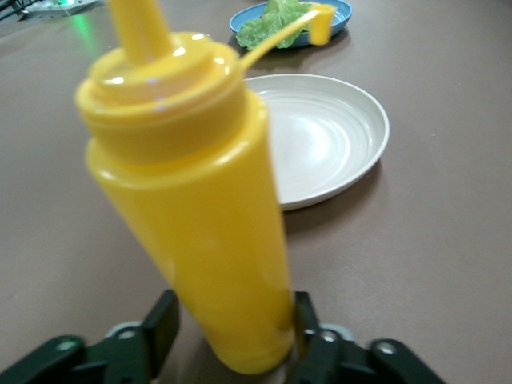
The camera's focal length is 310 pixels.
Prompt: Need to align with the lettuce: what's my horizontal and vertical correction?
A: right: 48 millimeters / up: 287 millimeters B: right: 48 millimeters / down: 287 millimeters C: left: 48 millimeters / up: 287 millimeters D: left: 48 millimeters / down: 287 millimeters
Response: A

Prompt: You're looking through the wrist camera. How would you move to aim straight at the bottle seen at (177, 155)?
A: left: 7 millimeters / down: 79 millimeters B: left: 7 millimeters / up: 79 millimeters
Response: B

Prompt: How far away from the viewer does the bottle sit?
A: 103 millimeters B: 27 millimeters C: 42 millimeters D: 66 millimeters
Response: D

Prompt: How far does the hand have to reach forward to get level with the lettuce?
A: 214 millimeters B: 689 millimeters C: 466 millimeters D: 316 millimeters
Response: D

